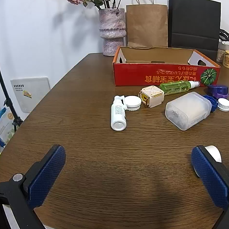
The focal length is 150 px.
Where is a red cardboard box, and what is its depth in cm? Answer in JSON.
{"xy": [160, 75], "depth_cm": 40.6}
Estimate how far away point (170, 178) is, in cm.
18.9
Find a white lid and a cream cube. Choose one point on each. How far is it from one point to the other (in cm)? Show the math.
White lid: pixel (132, 103), depth ≈ 32.6 cm
Cream cube: pixel (151, 96), depth ≈ 32.1 cm
Offset in the image plane ≈ 4.4 cm
Depth offset = 32.6 - 32.1 = 0.5 cm
Distance = √(offset in the image plane² + depth offset²) = √(4.4² + 0.5²) = 4.4 cm
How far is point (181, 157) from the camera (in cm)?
21.9
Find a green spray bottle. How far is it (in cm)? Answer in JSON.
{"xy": [179, 87], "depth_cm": 37.5}
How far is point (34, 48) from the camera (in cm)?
80.3
